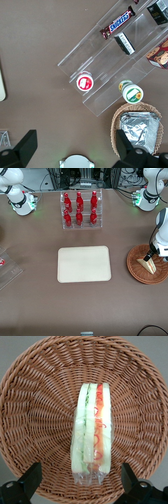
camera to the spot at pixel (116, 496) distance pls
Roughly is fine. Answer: 0.24 meters.
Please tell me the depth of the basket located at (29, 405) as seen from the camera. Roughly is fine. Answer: 0.26 meters.
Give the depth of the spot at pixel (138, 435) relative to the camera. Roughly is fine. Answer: 0.26 meters.
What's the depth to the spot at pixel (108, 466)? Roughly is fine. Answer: 0.16 meters.
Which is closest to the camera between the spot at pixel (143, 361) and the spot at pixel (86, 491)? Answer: The spot at pixel (143, 361).
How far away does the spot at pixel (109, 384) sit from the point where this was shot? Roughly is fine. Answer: 0.25 meters.
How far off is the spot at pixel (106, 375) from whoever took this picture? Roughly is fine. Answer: 0.25 meters.
